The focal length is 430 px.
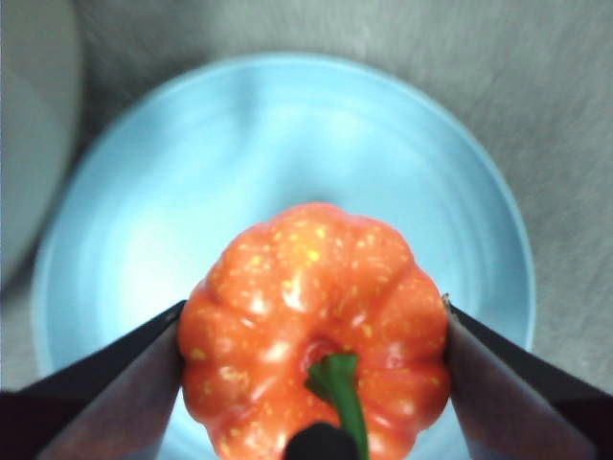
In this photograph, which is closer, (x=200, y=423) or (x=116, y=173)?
(x=200, y=423)

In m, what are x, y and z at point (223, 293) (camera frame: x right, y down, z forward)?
(-0.022, 0.016, 0.104)

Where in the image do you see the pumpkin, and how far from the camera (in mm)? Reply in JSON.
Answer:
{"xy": [315, 327], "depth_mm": 102}

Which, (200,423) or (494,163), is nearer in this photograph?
(200,423)

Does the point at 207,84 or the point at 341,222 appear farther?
the point at 207,84

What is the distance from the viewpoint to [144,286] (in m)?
0.198

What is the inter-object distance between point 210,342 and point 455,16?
20.2 centimetres

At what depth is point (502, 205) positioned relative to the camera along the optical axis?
19.0 centimetres

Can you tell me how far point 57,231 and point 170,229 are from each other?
0.147ft

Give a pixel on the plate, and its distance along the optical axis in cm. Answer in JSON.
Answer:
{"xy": [135, 220], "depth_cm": 19.7}

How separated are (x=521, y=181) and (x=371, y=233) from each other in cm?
13.5

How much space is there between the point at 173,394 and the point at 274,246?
0.047 metres

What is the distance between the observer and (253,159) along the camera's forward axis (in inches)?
8.06

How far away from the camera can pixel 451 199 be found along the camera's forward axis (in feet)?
0.664

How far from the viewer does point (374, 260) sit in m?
0.109

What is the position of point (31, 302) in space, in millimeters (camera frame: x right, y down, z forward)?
(-129, 34, 198)

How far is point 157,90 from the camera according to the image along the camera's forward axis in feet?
0.679

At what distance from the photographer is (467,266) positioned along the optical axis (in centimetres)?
20.3

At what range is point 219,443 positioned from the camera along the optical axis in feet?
0.337
